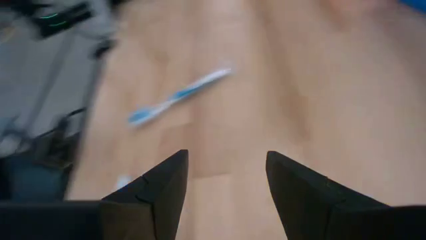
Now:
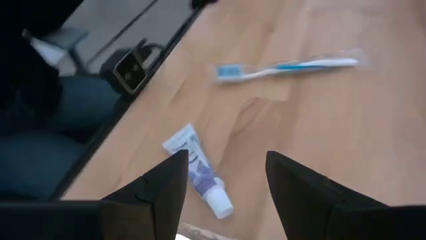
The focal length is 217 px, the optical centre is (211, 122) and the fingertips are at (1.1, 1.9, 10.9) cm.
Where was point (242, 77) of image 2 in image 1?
[153, 115]
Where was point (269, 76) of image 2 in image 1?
[172, 106]
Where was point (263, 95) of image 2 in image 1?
[172, 123]
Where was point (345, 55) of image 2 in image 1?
[220, 67]
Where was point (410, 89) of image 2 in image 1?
[266, 82]
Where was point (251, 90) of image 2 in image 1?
[162, 123]
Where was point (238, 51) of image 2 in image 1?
[144, 92]
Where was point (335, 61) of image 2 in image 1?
[215, 74]
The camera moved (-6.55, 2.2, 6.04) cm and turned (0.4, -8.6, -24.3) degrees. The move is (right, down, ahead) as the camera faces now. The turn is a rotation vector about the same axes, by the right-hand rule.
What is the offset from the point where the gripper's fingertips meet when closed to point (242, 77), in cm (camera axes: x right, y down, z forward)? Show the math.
Same point in image 1: (153, 115)
Lens distortion: small
Without the rotation = (153, 115) rotated by (-0.4, 8.6, 24.3) degrees = (193, 101)
Disparity in x = 193 − 242 = -49 px
Pixels from centre = 193 − 211 = -18 px
Depth = (focal length × move right − pixels from centre × move ahead) ÷ disparity = (217 × (-6.55) − (-18) × 6.04) ÷ (-49) = (-1421.35 − (-108.72)) ÷ (-49) = -1312.63 ÷ (-49) = 26.8 cm
Right of the camera = (x − centre x) × depth ÷ focal length = (242 − 211) × 26.8 ÷ 217 = 3.8 cm
Down from the camera = (y − centre y) × depth ÷ focal length = (77 − 122) × 26.8 ÷ 217 = -5.6 cm
From the fingertips = (right, down, depth) − fingertips = (3.8, -5.6, 26.8) − (1.1, 1.9, 10.9) = (2.7, -7.5, 15.9) cm
Would the fingertips close on that exact spot? no
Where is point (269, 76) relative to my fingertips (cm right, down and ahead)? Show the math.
Same point in image 1: (172, 106)
Lens distortion: small
Without the rotation = (172, 106) rotated by (-0.4, 8.6, 24.3) degrees = (214, 100)
Disparity in x = 214 − 269 = -55 px
Pixels from centre = 214 − 211 = 3 px
Depth = (focal length × move right − pixels from centre × move ahead) ÷ disparity = (217 × (-6.55) − 3 × 6.04) ÷ (-55) = (-1421.35 − 18.12) ÷ (-55) = -1439.47 ÷ (-55) = 26.2 cm
Right of the camera = (x − centre x) × depth ÷ focal length = (269 − 211) × 26.2 ÷ 217 = 7.0 cm
Down from the camera = (y − centre y) × depth ÷ focal length = (76 − 122) × 26.2 ÷ 217 = -5.6 cm
From the fingertips = (right, down, depth) − fingertips = (7.0, -5.6, 26.2) − (1.1, 1.9, 10.9) = (5.9, -7.5, 15.3) cm
Would the fingertips close on that exact spot? no
